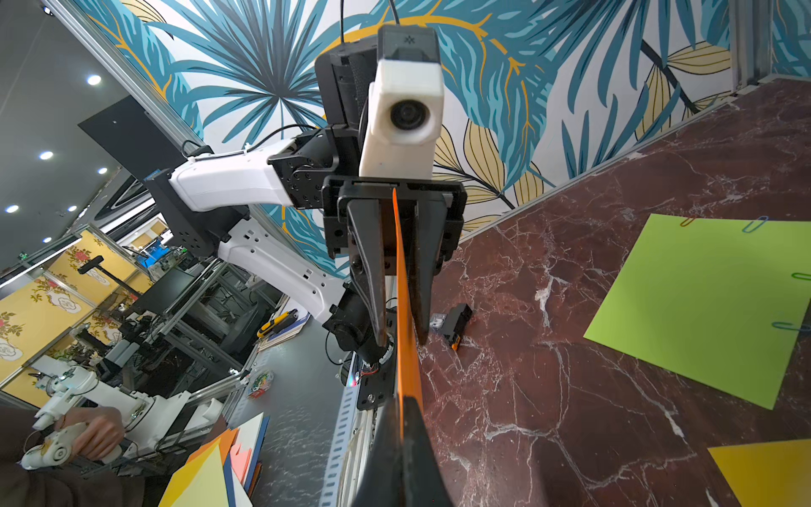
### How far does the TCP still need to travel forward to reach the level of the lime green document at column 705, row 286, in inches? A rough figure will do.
about 8 in

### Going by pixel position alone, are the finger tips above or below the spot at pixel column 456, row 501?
above

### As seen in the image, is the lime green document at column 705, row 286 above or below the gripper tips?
above

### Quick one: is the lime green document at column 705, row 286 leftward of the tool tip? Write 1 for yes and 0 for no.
0

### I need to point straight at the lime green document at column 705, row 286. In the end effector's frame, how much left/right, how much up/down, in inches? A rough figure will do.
right: 14 in / down: 4 in

